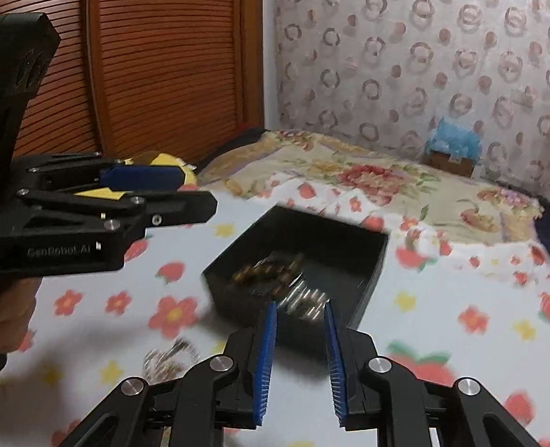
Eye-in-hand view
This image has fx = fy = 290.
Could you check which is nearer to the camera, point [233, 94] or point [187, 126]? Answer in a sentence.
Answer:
That's point [187, 126].
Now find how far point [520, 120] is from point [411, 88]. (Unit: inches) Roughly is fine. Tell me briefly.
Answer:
About 31 inches.
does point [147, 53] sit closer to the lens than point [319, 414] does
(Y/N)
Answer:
N
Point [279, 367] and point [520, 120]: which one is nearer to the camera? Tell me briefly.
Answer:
Should be point [279, 367].
